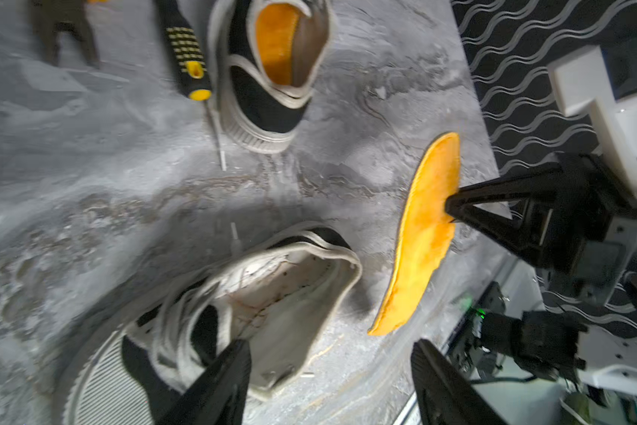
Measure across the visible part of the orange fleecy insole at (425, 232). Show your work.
Physical span ≈ 20.4 cm
Edge pixels: (398, 327), (454, 132)
Span in pixels = √((454 − 398)² + (327 − 132)²) = 203 px
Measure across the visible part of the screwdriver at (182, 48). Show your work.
Physical span ≈ 2.6 cm
Edge pixels: (170, 53), (198, 44)
Span in pixels = √((198 − 170)² + (53 − 44)²) = 29 px
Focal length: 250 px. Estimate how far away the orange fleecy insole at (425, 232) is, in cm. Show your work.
Depth = focal length × physical span / span in pixels = 250 × 20.4 / 203 = 25.1 cm
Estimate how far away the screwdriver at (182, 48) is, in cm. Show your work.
Depth = focal length × physical span / span in pixels = 250 × 2.6 / 29 = 22.4 cm
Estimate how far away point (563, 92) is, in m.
0.159
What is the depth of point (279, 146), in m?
0.252
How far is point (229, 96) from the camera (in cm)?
22.5
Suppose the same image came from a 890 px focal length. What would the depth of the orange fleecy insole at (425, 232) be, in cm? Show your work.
Depth = focal length × physical span / span in pixels = 890 × 20.4 / 203 = 89.4 cm
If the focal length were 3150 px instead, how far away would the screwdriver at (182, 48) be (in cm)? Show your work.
Depth = focal length × physical span / span in pixels = 3150 × 2.6 / 29 = 282.4 cm
